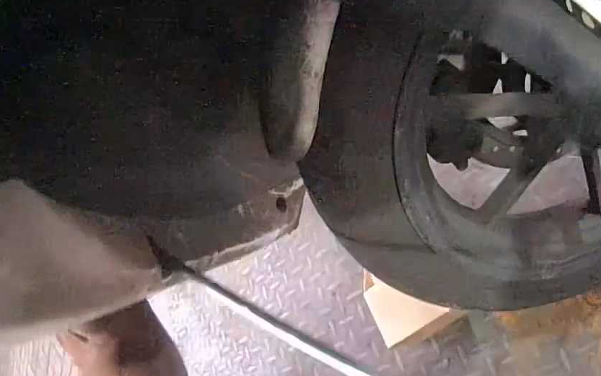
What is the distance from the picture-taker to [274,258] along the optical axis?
31.89 inches

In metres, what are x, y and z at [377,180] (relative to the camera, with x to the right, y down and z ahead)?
(0.050, -0.005, 0.290)

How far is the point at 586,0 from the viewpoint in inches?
5.44

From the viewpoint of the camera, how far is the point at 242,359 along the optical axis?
81.2 centimetres

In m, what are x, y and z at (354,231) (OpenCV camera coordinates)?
(0.039, 0.031, 0.319)

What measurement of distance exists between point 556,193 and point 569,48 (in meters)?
0.410

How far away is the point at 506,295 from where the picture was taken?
1.238ft

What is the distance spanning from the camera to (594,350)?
1.335 feet

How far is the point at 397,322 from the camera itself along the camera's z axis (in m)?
0.513

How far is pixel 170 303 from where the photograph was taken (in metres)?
1.028

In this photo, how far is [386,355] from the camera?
0.596m

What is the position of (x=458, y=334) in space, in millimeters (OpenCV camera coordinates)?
(208, 190, 534)

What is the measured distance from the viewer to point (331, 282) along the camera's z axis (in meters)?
0.707
